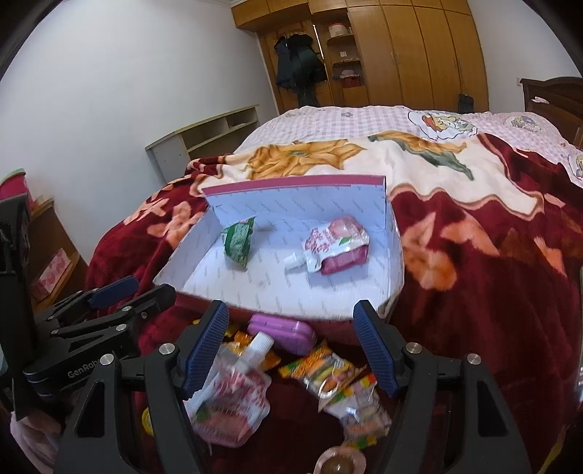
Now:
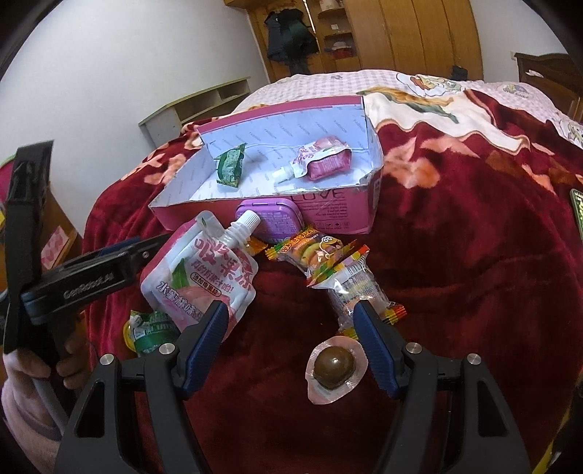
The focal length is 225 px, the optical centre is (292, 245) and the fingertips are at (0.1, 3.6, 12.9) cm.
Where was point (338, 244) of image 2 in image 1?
[349, 370]
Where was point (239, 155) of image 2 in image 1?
[248, 231]
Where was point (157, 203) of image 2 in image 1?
[161, 279]
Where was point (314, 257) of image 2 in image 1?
[326, 384]
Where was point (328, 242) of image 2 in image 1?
[341, 369]
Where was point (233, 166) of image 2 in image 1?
[242, 243]
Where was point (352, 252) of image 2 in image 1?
[362, 376]
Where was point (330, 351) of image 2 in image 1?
[334, 459]
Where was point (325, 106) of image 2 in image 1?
[343, 184]
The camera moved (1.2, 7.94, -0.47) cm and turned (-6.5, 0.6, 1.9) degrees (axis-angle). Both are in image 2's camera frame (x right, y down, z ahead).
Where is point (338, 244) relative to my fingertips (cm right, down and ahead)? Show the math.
In image 1: (349, 370)
Lens distortion: too large to triangulate
Estimated depth ≈ 16.7 cm
Right of the camera = (x - centre x) * depth / focal length = (338 - 292) * 16.7 / 225 = 3.4 cm
Down from the camera = (y - centre y) * depth / focal length = (244 - 245) * 16.7 / 225 = -0.1 cm
From the fingertips = (right, down, depth) - fingertips = (3.4, -0.1, 16.7) - (0.1, 3.6, 12.9) = (3.3, -3.7, 3.8) cm
Between the fingers? no
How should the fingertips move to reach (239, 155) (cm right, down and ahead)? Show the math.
In image 1: (248, 231)
Lens distortion: too large to triangulate
Estimated depth ≈ 30.0 cm
Right of the camera ≈ -7.6 cm
Down from the camera ≈ -13.0 cm
From the fingertips = (right, down, depth) - fingertips = (-7.6, -13.0, 30.0) - (0.1, 3.6, 12.9) = (-7.7, -16.6, 17.1) cm
Between the fingers? no
